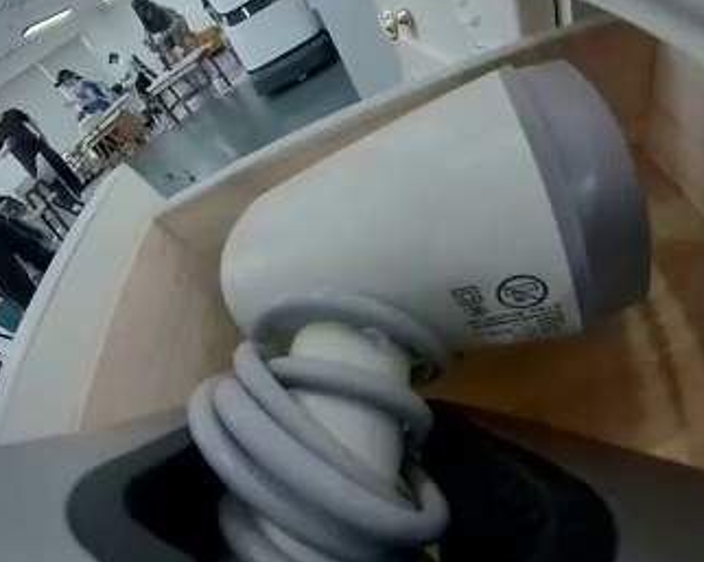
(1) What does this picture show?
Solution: It shows a close view of a white and grey hair dryer with its cord wrapped around the handle, in an open drawer, with people and tables in the room behind.
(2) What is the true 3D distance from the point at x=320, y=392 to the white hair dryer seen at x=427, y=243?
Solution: 1.6 inches
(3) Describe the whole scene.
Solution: A white hair dryer with a grey end lies in an open wooden drawer, its grey cord wound around its handle. Dark gripper parts show at the bottom of the view. Behind the drawer is a bright room with a shiny floor, where several people stand near tables.
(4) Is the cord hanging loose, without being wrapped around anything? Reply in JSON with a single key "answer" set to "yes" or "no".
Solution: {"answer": "no"}
